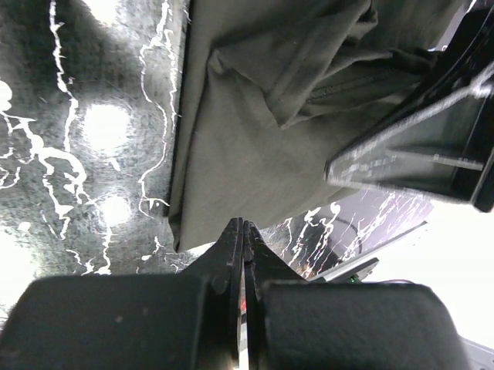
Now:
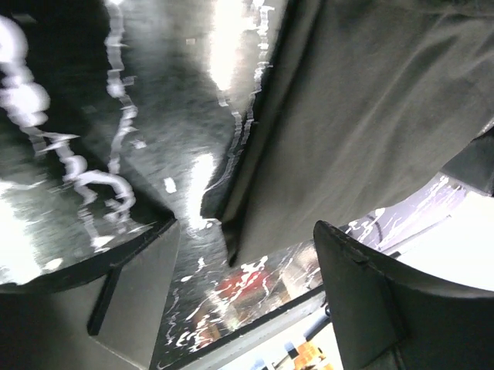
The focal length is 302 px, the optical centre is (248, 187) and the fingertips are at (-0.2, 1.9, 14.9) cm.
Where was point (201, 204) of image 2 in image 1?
[145, 184]
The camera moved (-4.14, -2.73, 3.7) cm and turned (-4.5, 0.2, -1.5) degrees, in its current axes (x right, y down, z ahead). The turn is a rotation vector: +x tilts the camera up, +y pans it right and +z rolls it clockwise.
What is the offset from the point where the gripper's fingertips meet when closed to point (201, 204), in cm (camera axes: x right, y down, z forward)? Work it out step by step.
Match in image 1: (145, 184)
Lens distortion: small
Corrected for the turn = (145, 184) rotated by (4.5, -0.2, 1.5) degrees = (144, 157)
Disparity in x = 144 - 201 = -57 px
Pixels from centre = 144 - 248 = -104 px
Depth = (focal length * move right - pixels from centre * move ahead) / disparity = (302 * (-4.14) - (-104) * 3.7) / (-57) = (-1250.28 - (-384.8)) / (-57) = -865.48 / (-57) = 15.2 cm
Right of the camera = (x - centre x) * depth / focal length = (201 - 248) * 15.2 / 302 = -2.4 cm
Down from the camera = (y - centre y) * depth / focal length = (204 - 187) * 15.2 / 302 = 0.9 cm
From the fingertips = (right, down, depth) - fingertips = (-2.4, 0.9, 15.2) - (-0.2, 1.9, 14.9) = (-2.2, -1.0, 0.3) cm
Between the fingers? maybe
